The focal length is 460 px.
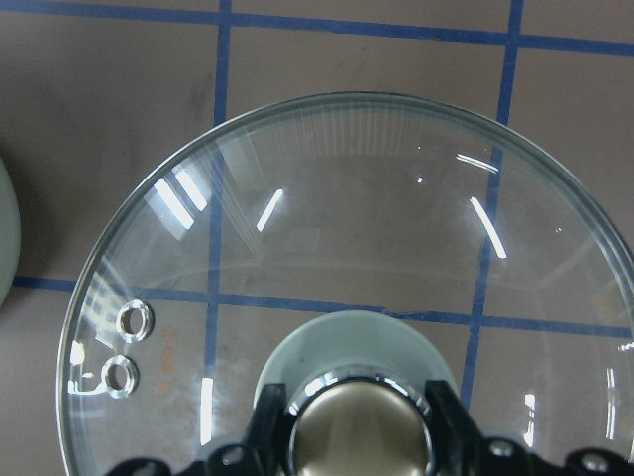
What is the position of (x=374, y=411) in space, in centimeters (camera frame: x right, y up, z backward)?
(1.5, -5.0, -13.0)

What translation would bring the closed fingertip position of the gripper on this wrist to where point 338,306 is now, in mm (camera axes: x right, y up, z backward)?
(2, -2, -235)

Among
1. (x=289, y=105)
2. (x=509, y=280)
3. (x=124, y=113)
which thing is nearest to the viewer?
(x=289, y=105)

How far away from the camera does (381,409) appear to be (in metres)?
0.130

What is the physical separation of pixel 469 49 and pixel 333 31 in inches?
4.39

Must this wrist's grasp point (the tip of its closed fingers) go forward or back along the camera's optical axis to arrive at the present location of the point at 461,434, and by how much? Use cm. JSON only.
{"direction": "back", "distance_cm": 3.9}

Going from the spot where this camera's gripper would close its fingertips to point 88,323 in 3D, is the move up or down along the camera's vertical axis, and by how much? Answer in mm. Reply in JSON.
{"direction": "up", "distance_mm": 21}

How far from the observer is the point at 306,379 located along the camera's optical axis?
148 millimetres

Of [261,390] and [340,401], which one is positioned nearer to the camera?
[340,401]

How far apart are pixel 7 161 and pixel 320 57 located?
287 millimetres

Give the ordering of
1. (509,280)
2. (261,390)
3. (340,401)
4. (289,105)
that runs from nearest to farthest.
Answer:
(340,401) < (261,390) < (289,105) < (509,280)

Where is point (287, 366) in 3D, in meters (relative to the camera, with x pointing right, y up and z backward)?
(-0.012, -0.044, -0.152)

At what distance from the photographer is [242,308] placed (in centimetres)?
39.3

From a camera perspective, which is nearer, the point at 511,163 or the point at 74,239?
the point at 511,163

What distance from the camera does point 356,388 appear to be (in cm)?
13.1

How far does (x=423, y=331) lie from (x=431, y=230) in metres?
0.112

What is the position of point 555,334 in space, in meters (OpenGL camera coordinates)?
(0.181, -0.078, -0.355)

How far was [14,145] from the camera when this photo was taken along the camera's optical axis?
396 mm

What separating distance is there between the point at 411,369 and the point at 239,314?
0.266m

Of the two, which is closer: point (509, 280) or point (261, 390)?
point (261, 390)

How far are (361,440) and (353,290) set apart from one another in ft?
0.850

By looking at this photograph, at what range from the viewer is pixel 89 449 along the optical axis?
19.9cm

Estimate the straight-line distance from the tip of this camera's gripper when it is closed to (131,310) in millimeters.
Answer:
118

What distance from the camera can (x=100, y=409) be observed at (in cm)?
20.9

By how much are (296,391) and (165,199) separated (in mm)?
115

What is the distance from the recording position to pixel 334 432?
0.129 meters

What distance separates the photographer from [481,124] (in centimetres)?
19.6
